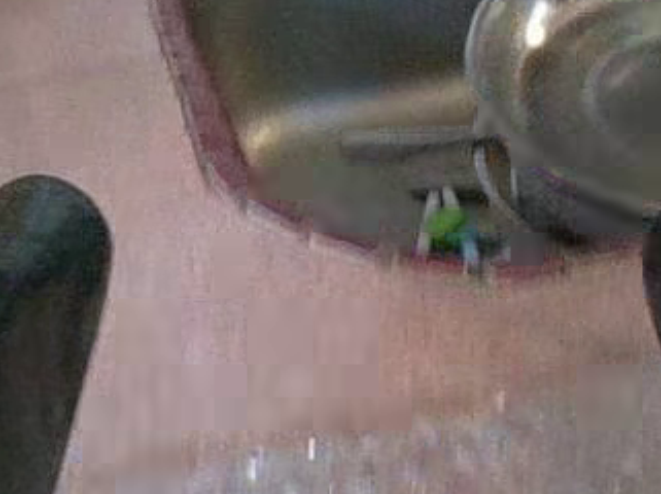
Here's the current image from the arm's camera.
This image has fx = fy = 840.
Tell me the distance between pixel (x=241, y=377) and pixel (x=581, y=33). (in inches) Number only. 11.1
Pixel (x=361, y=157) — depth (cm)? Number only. 48.8
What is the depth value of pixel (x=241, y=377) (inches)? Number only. 6.8
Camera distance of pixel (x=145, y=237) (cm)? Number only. 21.0
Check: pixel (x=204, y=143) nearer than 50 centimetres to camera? Yep
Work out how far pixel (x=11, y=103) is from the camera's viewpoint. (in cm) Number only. 26.5
